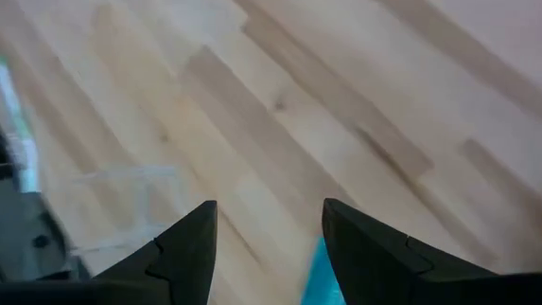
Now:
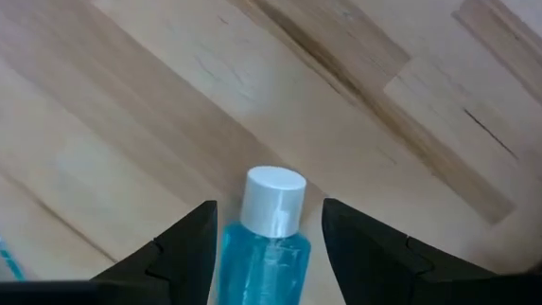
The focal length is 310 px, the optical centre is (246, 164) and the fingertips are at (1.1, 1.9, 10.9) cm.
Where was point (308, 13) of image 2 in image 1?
[381, 136]
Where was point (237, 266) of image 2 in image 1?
[322, 271]
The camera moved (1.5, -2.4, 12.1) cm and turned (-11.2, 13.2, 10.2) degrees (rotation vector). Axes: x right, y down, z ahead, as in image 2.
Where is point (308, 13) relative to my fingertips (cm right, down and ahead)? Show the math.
Same point in image 1: (381, 136)
Lens distortion: small
With the camera's turn undone = (381, 136) rotated by (11.2, -13.2, -10.2) degrees = (294, 60)
Disparity in y = 60 − 13 = 47 px
Pixels from centre = 60 − 164 = -104 px
Depth = (focal length × move down − pixels from centre × move ahead) / disparity = (310 × (-2.4) − (-104) × 12.1) / 47 = (-744 − (-1258.4)) / 47 = 514.4 / 47 = 10.9 cm
Right of the camera = (x − centre x) × depth / focal length = (308 − 246) × 10.9 / 310 = 2.2 cm
Down from the camera = (y − centre y) × depth / focal length = (13 − 164) × 10.9 / 310 = -5.3 cm
From the fingertips = (right, down, depth) − fingertips = (2.2, -5.3, 10.9) − (1.1, 1.9, 10.9) = (1.1, -7.2, 0.0) cm
Is that point where the fingertips would close? no
